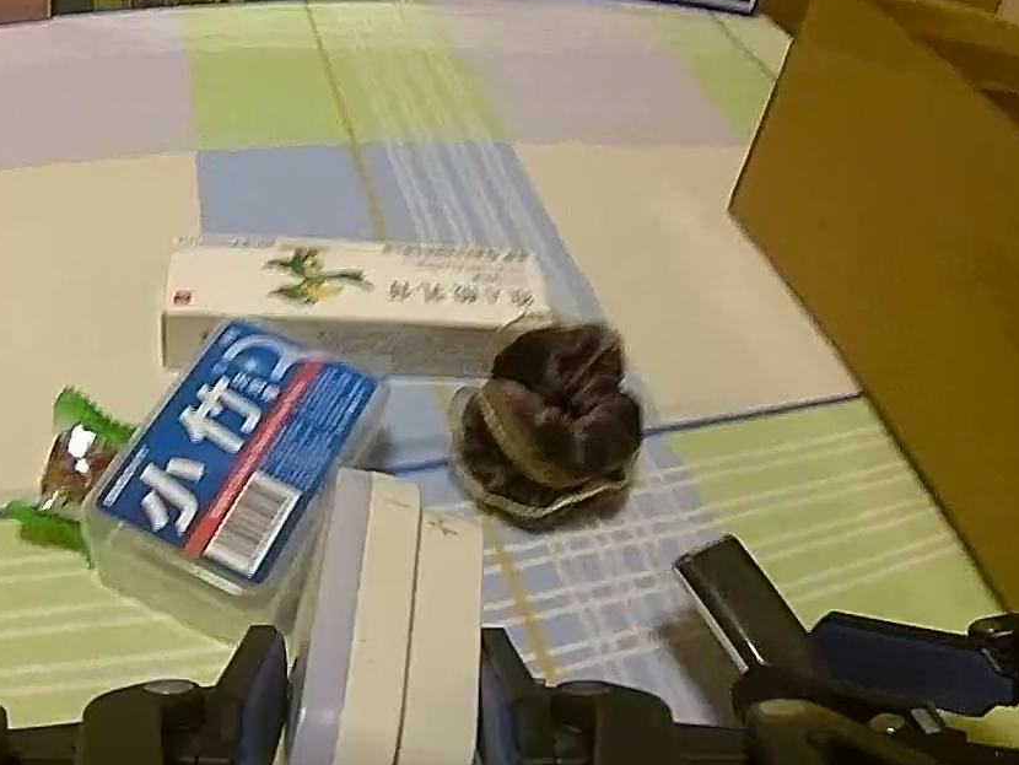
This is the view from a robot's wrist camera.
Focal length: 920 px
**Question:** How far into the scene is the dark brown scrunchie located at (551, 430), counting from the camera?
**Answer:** 26.1 cm

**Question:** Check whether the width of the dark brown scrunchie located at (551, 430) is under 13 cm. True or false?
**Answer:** True

